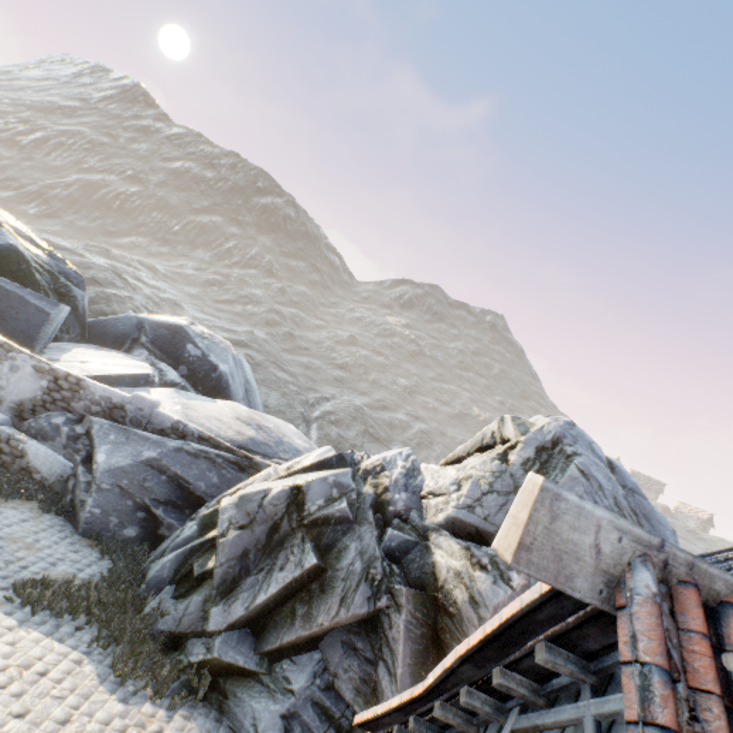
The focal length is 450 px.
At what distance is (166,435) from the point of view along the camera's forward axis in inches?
515

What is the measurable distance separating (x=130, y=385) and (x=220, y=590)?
424 inches

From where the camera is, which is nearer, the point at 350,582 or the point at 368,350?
the point at 350,582

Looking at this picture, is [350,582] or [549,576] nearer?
[549,576]

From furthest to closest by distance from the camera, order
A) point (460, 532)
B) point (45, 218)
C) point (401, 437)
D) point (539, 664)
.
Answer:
point (45, 218)
point (401, 437)
point (460, 532)
point (539, 664)

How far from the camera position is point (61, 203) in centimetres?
6999

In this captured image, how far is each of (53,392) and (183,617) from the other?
8032 mm

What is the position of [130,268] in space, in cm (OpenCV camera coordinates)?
(-2737, -1133, 5225)

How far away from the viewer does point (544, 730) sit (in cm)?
241

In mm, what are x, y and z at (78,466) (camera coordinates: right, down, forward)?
(-7635, 2662, 11811)

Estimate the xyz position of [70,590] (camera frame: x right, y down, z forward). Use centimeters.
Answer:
(-577, 437, 862)

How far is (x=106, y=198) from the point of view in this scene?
247 ft

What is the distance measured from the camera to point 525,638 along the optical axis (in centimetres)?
235

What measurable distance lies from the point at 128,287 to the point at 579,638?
46459 mm

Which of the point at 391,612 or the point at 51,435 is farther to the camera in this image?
the point at 51,435

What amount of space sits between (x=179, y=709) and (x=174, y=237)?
81785 millimetres

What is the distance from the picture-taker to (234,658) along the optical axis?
795 centimetres

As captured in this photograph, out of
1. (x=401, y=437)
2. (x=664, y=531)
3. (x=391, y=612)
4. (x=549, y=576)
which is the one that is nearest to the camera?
(x=549, y=576)

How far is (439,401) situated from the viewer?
69143 millimetres

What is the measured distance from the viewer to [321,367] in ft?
193

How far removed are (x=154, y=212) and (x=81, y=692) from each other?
3361 inches

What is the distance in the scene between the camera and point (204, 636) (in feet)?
27.2

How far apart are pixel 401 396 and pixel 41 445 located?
169ft
